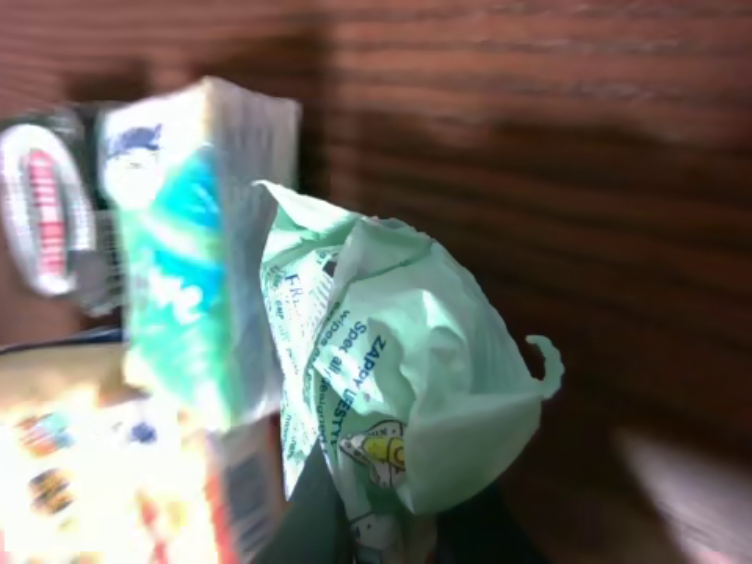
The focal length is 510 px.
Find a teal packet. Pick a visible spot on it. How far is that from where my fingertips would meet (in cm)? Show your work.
Where the fingertips would meet: pixel (374, 466), depth ≈ 9.5 cm
Teal packet: pixel (201, 140), depth ≈ 9.9 cm
Ahead = object depth - fingertip depth = 9.9 - 9.5 = 0.4 cm
Right of the fingertips ≈ -3.4 cm
Down from the fingertips ≈ -6.2 cm
Distance = sqrt(ahead^2 + right^2 + down^2) = sqrt(0.4^2 + (-3.4)^2 + (-6.2)^2) = 7.1 cm
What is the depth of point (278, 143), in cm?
11.4
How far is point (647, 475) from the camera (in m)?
0.090
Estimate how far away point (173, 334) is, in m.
0.112
